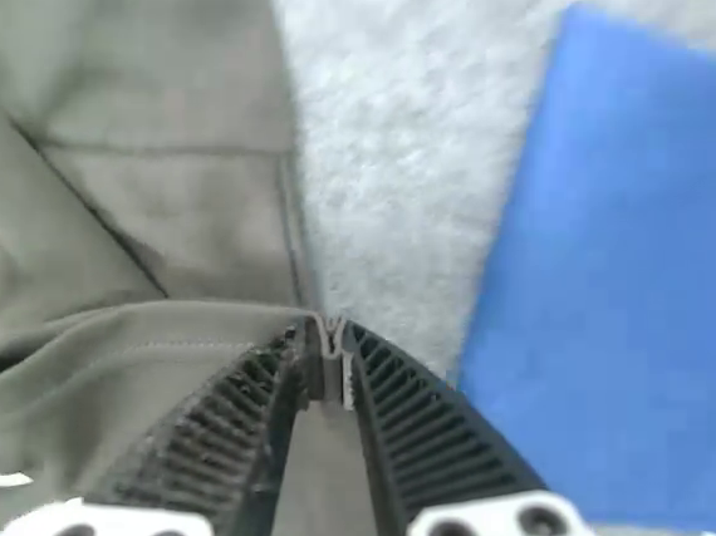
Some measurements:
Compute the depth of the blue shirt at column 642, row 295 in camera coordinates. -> About 16.9cm.
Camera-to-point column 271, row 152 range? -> About 15.8cm.
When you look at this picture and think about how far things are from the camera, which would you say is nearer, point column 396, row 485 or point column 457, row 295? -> Point column 396, row 485.
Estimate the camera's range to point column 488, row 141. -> About 17.2cm.
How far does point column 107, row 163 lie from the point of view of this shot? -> About 15.4cm.
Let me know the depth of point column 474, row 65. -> About 16.6cm.
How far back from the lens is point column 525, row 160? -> About 17.0cm.
